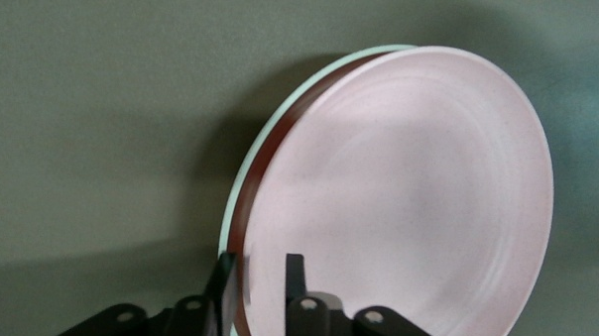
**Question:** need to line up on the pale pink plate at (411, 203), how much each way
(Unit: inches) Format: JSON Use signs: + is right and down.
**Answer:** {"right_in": 3.2, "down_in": -1.0}

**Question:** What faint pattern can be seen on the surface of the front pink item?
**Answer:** Faint curved rings

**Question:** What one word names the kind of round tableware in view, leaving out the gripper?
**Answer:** Plates

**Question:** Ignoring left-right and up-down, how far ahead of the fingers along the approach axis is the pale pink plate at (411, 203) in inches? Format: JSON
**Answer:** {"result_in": 2.1}

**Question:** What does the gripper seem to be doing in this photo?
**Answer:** It seems to be grasping the edge of the stacked dishes.

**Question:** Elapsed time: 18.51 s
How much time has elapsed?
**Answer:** The elapsed time is 18.51 s.

